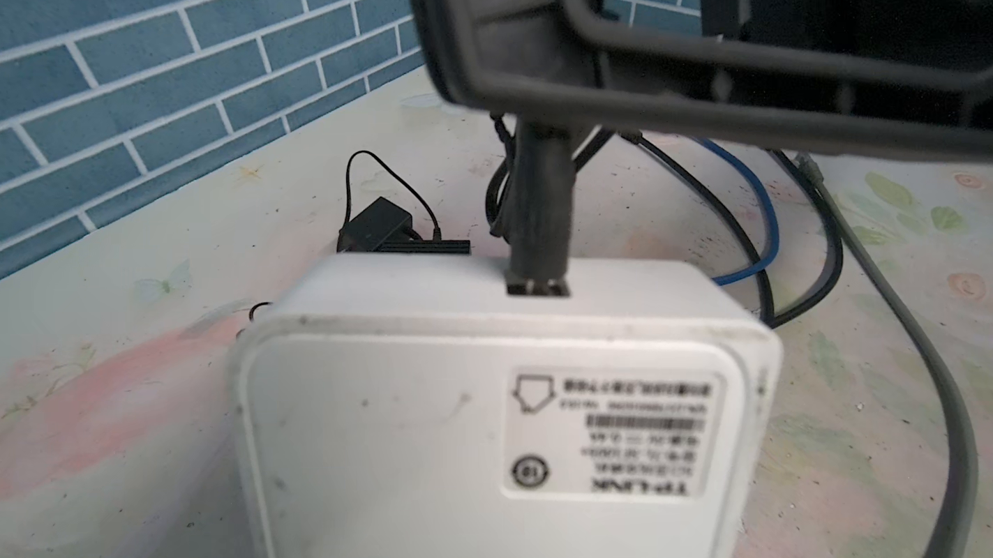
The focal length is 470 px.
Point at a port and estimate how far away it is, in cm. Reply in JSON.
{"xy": [539, 290], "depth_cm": 5.9}
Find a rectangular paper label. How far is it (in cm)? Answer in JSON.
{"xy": [615, 433], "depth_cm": 5.4}
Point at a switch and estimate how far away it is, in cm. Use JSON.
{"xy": [485, 473], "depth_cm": 5.6}
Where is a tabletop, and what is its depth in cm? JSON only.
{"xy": [49, 328], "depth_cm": 34.4}
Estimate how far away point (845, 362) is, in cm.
30.3
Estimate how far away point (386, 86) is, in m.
0.590
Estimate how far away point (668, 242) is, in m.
0.383
